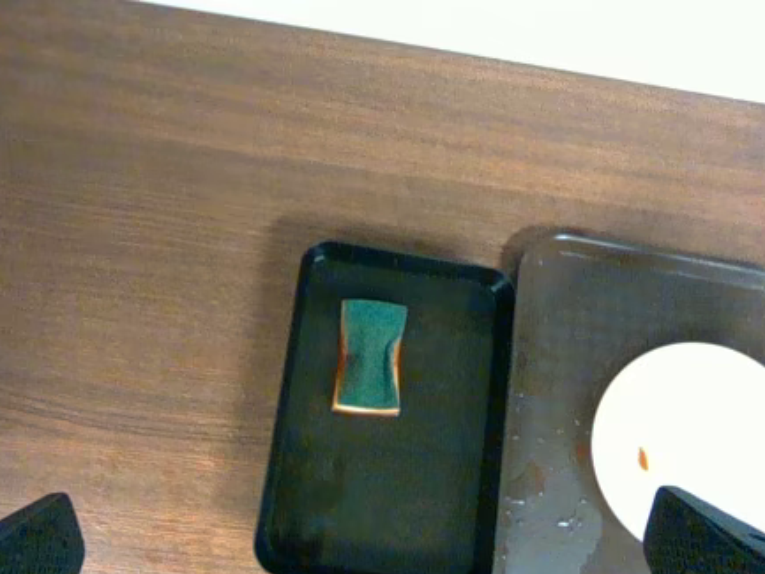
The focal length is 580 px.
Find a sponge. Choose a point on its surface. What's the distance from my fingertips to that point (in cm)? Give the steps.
Where the fingertips would meet: at (363, 522), depth ≈ 9.5 cm
Sponge: at (368, 377), depth ≈ 48.5 cm
Forward = object depth - fingertip depth = 48.5 - 9.5 = 39.0 cm
Right of the fingertips ≈ 0.0 cm
Down from the fingertips ≈ 1.5 cm
Distance = sqrt(forward^2 + right^2 + down^2) = sqrt(39.0^2 + 0.0^2 + 1.5^2) = 39.0 cm
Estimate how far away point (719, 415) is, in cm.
52.5
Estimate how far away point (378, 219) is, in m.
0.542
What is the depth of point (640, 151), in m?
0.589
